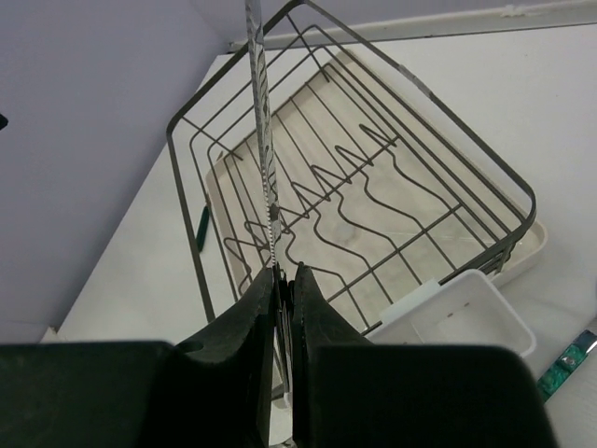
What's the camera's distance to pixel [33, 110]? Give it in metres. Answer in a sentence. From the lens, pixel [33, 110] is about 0.643m away.
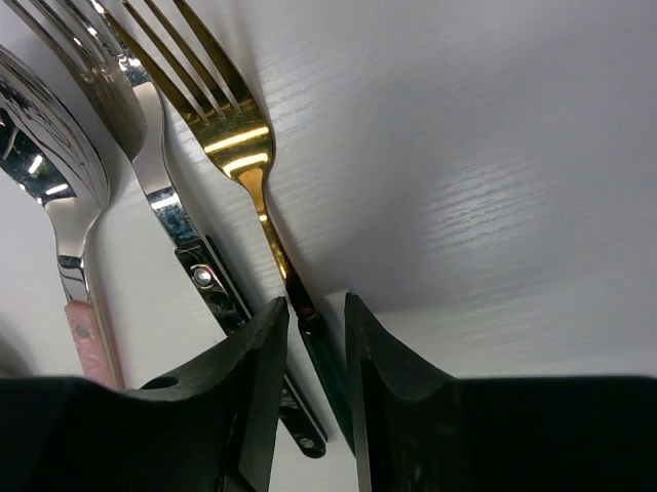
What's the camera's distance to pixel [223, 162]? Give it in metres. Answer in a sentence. From the lens, pixel [223, 162] is about 0.127m away.
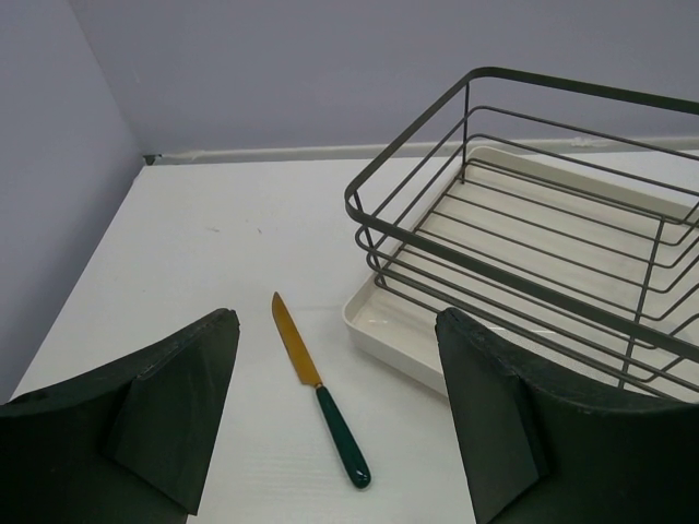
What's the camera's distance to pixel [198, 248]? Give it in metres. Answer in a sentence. From the lens, pixel [198, 248] is about 0.459m away.
